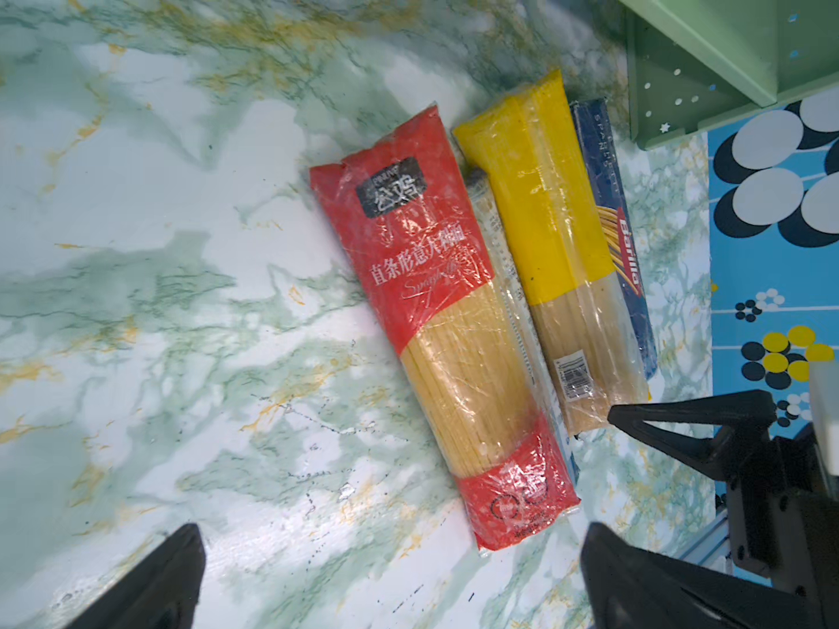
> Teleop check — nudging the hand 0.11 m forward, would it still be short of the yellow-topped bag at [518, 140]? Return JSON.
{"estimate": true}
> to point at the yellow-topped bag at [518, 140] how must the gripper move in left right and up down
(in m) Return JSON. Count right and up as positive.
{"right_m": 0.096, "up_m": 0.070}
